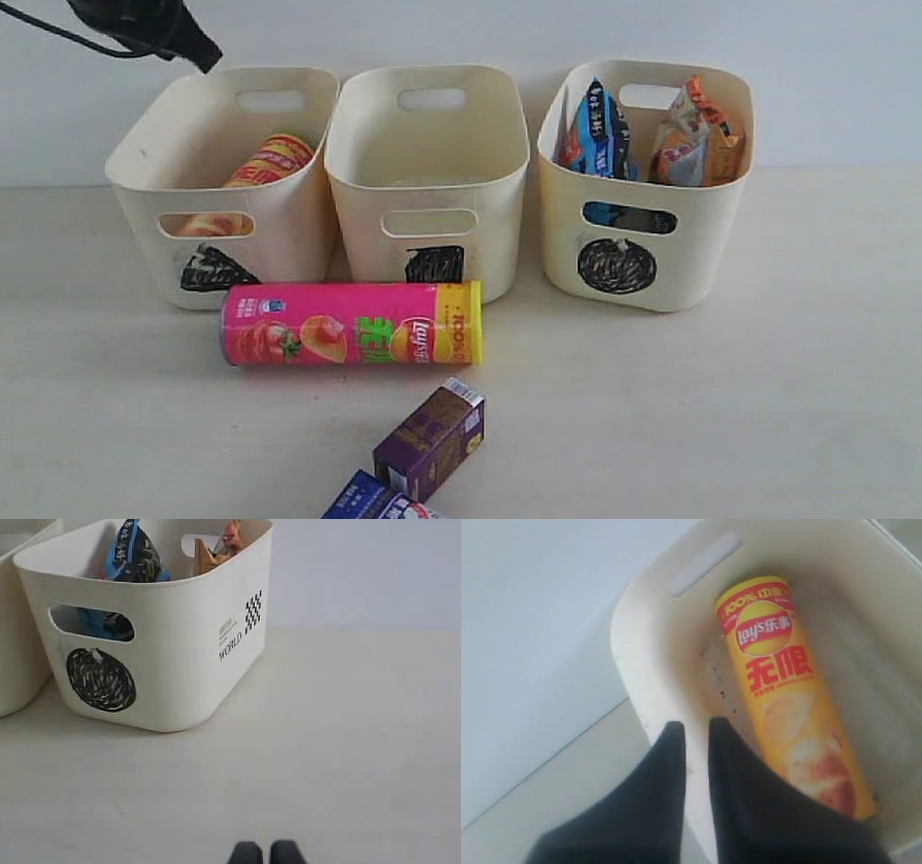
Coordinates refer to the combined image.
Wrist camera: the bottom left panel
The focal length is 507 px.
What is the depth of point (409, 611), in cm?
64.9
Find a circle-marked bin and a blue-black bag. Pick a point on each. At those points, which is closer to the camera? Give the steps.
Circle-marked bin: pixel (180, 638), depth ≈ 40.8 cm
Blue-black bag: pixel (132, 552), depth ≈ 50.0 cm
Depths: 40.8 < 50.0
Closer to the camera: circle-marked bin
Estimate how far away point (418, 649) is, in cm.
61.6
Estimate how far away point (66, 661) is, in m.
0.443
